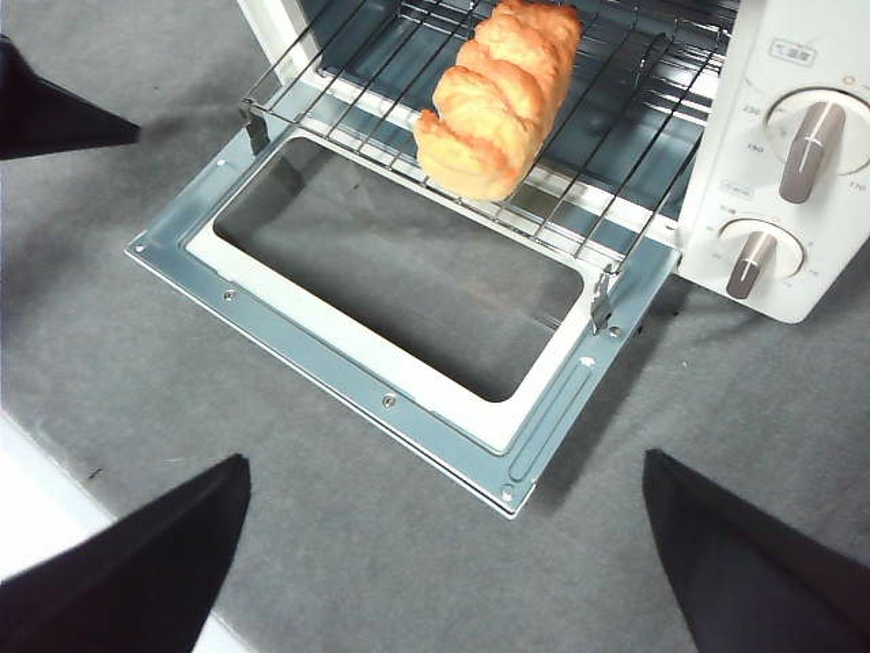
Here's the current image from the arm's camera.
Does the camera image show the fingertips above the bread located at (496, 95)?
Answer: no
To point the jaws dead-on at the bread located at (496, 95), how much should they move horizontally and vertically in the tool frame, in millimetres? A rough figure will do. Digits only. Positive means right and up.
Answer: (23, 68)
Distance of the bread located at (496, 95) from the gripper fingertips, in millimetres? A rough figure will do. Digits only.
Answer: 213
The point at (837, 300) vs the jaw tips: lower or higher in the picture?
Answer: higher
